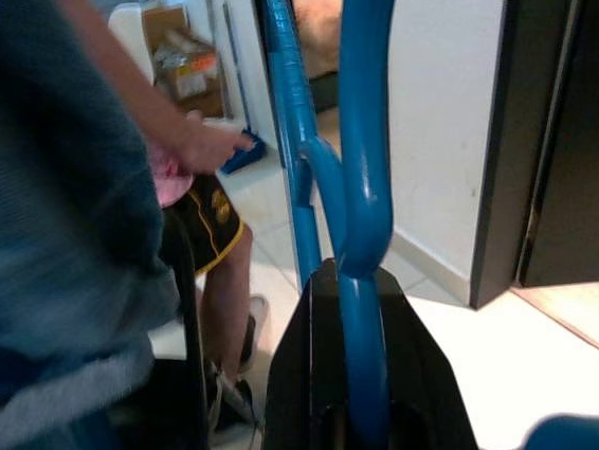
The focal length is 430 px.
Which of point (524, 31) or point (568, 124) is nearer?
point (524, 31)

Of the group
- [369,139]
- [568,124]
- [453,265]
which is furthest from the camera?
[453,265]

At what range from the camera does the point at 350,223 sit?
0.061 m

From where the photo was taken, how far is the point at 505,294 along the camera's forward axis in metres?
1.258

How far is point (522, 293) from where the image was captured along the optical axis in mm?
1255

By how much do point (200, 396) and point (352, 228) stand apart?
24.89 inches

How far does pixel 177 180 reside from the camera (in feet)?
2.034

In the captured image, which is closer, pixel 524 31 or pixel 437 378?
pixel 437 378

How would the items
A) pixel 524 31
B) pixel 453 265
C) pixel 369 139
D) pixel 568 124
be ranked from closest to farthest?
pixel 369 139, pixel 524 31, pixel 568 124, pixel 453 265

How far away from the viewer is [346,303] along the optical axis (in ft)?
0.224

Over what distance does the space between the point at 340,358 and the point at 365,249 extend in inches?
0.75

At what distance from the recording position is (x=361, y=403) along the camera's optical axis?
0.063 metres

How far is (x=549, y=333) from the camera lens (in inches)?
44.74

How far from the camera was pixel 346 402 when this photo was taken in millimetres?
63

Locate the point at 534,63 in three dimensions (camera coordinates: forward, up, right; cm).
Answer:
(81.9, 32.2, 47.0)

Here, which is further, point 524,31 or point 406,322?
point 524,31

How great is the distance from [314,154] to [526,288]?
135.0 cm

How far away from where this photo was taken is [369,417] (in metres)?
0.063

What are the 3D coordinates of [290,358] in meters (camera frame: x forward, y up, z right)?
(0.071, -0.022, -0.001)

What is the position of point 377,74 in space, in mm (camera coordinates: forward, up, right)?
(59, 21, 11)

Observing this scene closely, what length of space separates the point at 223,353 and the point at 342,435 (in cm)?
83.3

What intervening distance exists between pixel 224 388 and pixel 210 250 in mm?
227
